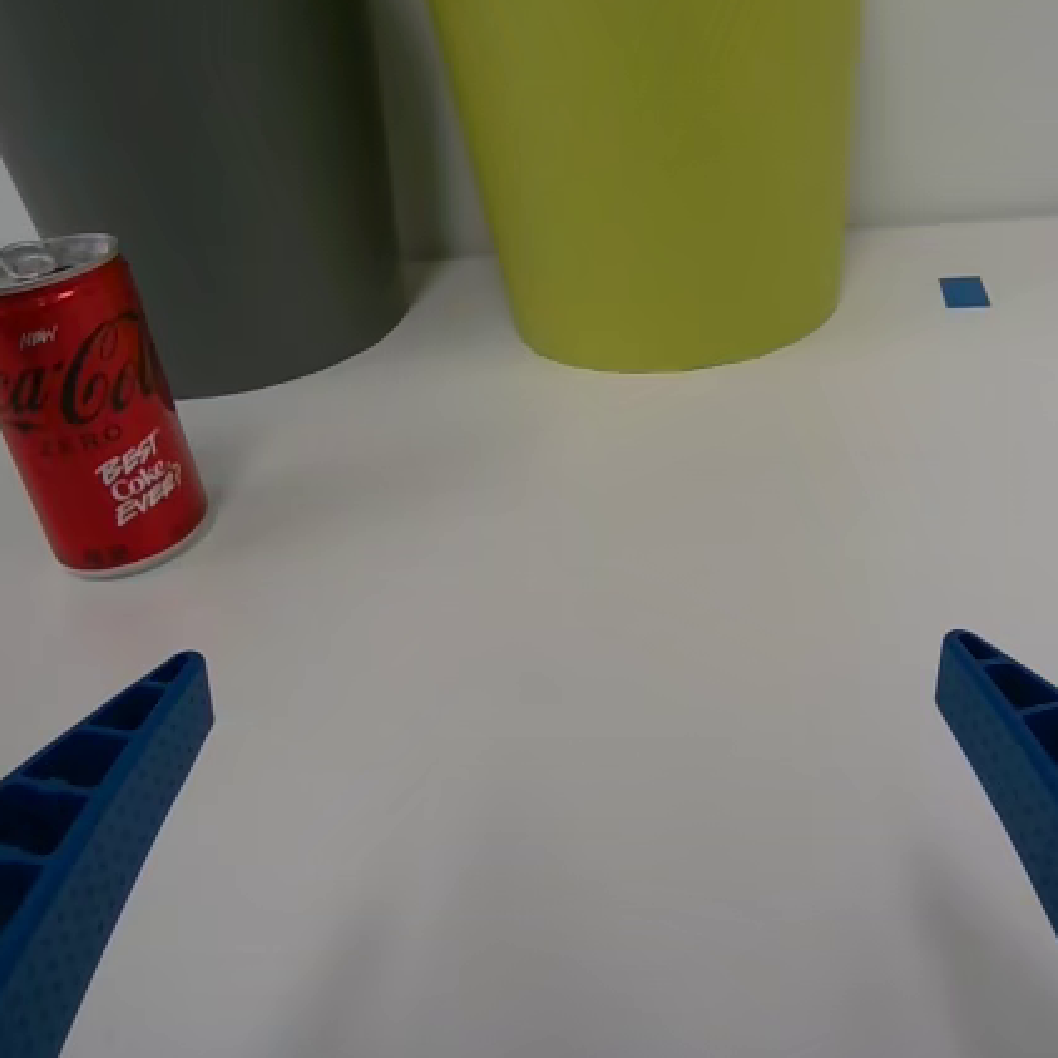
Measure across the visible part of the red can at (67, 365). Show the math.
True size ≈ 11.0 cm
Opposite edges: (27, 244), (134, 565)
Size in pixels = sqrt((134 - 27)^2 + (565 - 244)^2) = 338 px
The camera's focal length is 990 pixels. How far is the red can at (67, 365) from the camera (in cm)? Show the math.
Distance from the camera = focal length * true size / size in pixels = 990 * 11.0 / 338 = 32.2 cm
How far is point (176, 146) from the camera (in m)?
0.399
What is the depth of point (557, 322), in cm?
42.8
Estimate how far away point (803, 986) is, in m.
0.177
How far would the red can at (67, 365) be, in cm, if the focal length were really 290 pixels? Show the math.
Distance from the camera = focal length * true size / size in pixels = 290 * 11.0 / 338 = 9.4 cm
